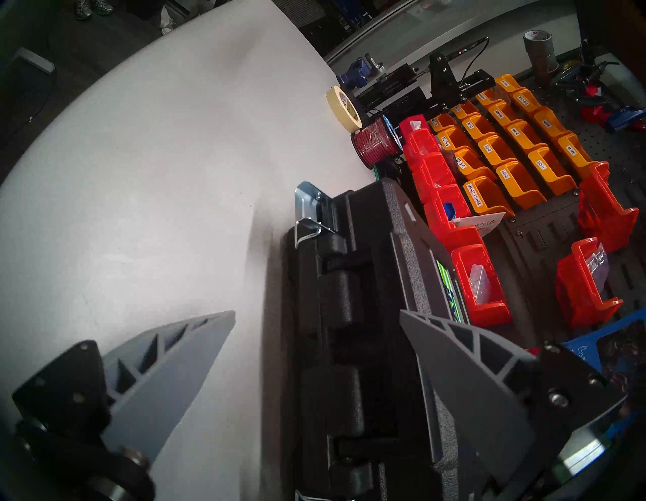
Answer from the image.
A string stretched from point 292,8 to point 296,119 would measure 1.350 metres.
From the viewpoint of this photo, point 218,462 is 0.116 metres away.
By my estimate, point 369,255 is 0.162 metres from the camera.
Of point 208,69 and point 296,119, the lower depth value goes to point 208,69.
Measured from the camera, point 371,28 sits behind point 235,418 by 1.423 metres.
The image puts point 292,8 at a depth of 1.120 metres.
